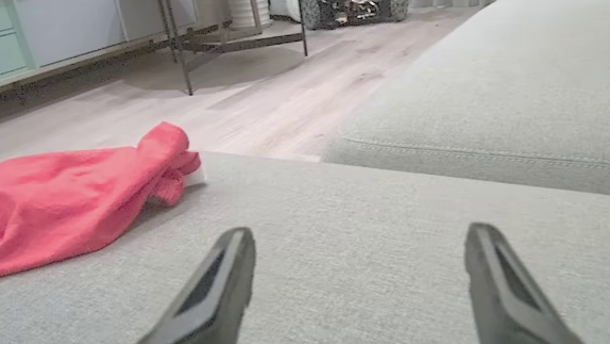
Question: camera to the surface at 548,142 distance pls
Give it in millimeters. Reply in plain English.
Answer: Seen from the camera, the surface at 548,142 lies at a depth of 542 millimeters.

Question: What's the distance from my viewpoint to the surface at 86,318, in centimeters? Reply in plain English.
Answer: From the viewpoint of this photo, the surface at 86,318 is 30.9 centimeters away.

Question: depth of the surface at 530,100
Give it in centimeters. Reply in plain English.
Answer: The distance from the camera to the surface at 530,100 is 61.0 centimeters.

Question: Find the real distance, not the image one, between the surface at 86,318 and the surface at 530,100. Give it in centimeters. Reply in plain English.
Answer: The surface at 530,100 lies at a distance from the surface at 86,318 of about 52.5 centimeters.

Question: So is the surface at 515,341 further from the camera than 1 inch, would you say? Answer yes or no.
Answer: Yes.

